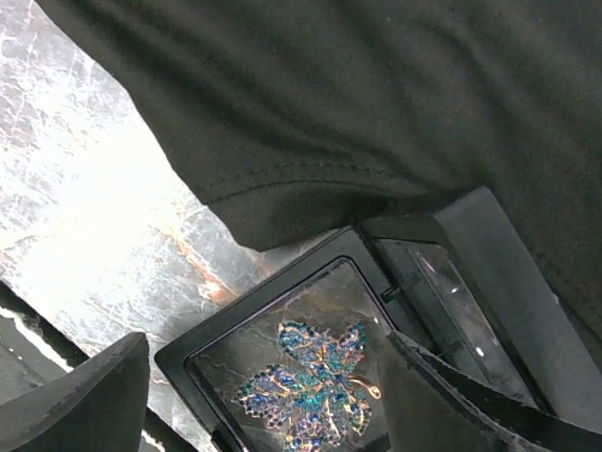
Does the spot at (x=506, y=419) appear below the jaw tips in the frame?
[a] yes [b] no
[a]
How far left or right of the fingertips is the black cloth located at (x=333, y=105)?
1.8 centimetres to the right
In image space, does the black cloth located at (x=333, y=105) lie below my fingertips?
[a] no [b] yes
[a]
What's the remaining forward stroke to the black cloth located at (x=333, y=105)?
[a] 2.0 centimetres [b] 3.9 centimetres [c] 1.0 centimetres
[b]
